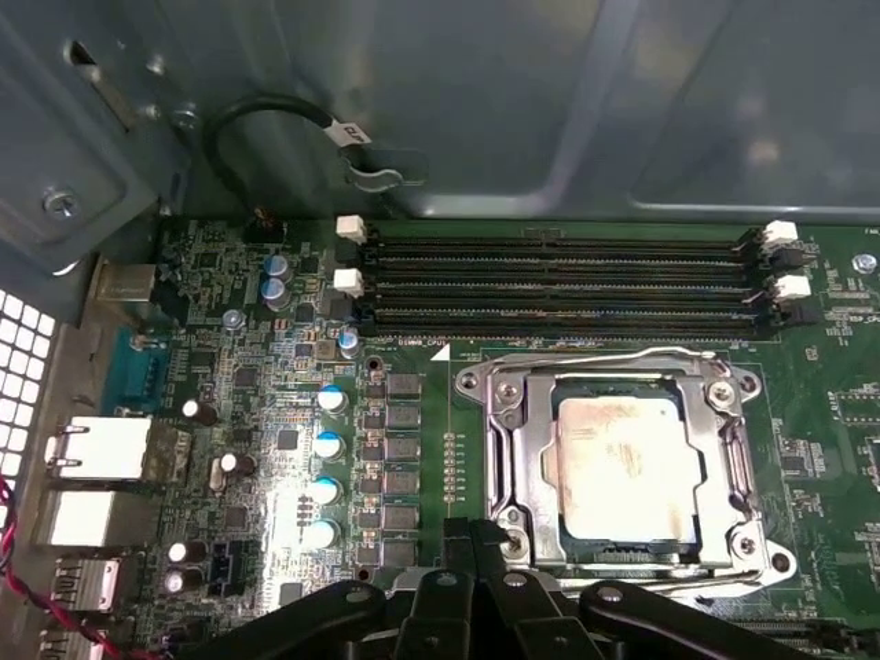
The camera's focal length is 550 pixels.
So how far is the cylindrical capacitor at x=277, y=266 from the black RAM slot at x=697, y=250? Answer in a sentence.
They're about 15.1 cm apart.
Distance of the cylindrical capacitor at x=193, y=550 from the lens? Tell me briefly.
Around 15.7 cm.
